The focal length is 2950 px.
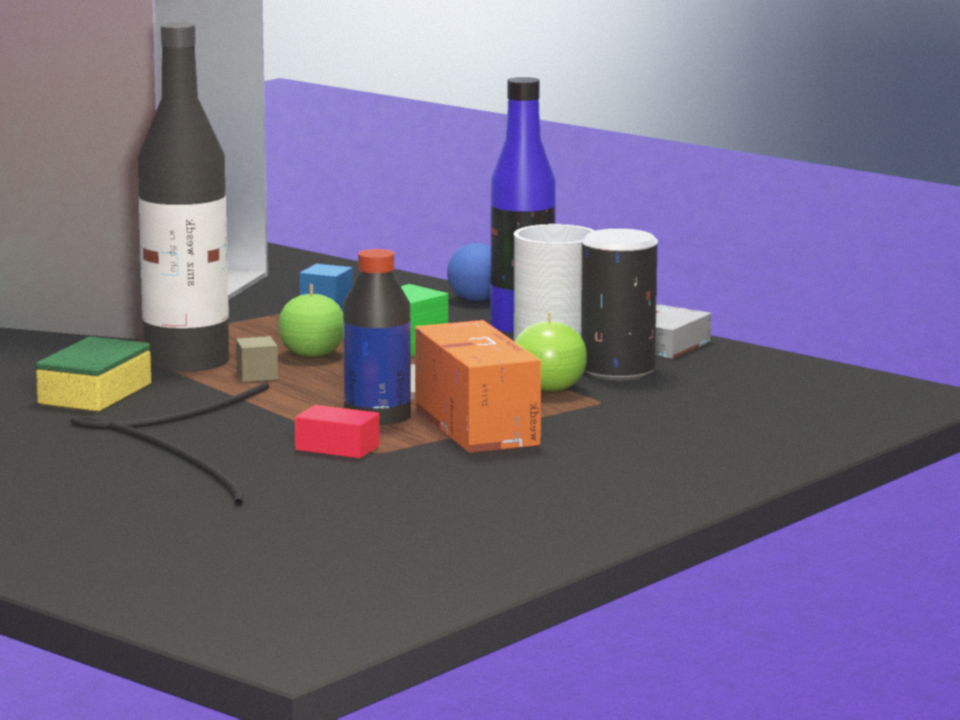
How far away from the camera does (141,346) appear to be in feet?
8.321

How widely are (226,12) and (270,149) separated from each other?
504.0 centimetres

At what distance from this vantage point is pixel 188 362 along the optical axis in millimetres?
2593

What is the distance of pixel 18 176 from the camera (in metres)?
2.694

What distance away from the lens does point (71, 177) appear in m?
2.678

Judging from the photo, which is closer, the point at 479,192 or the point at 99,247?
the point at 99,247

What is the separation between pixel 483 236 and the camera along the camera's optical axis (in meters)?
6.915

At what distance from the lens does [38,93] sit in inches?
104.97

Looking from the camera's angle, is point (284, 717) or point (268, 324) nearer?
point (284, 717)

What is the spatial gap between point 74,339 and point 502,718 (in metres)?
1.539

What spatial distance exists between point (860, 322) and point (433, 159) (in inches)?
75.06

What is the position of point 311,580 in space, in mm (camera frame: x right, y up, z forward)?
(-119, -155, 2077)

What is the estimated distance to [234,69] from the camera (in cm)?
288.2

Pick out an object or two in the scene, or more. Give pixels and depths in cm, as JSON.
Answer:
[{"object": "bottle", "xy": [183, 220], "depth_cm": 255.8}]

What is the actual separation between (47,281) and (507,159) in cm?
43.8

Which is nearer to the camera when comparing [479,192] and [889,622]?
[889,622]

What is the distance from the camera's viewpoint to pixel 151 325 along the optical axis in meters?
2.596

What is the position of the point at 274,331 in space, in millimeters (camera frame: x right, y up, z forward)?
(-190, 26, 2727)
